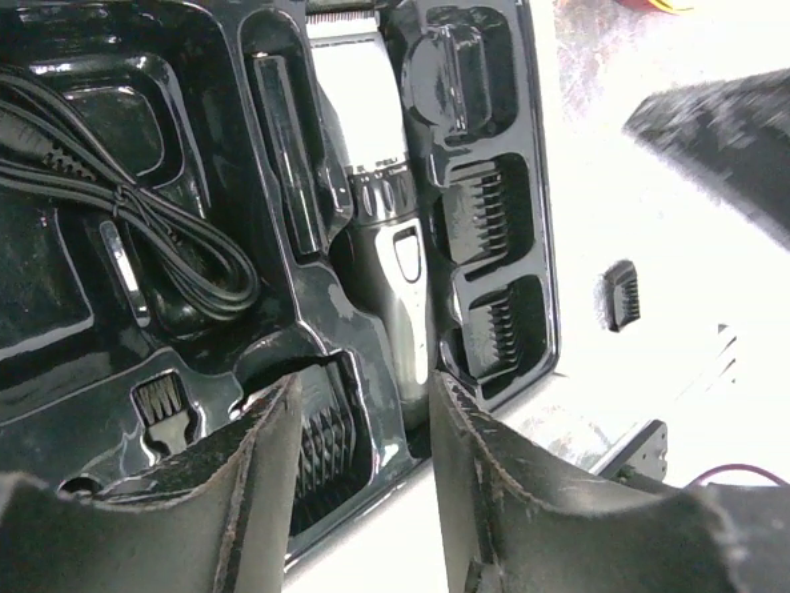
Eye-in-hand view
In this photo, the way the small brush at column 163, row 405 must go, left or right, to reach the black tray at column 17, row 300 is left.
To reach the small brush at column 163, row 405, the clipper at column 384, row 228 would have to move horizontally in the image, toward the left.
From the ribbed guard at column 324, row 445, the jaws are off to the right as seen in the photo.
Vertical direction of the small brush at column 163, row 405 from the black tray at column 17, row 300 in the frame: down
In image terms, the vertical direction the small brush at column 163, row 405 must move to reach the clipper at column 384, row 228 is up.
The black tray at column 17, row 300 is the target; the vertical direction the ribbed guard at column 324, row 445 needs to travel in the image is up.
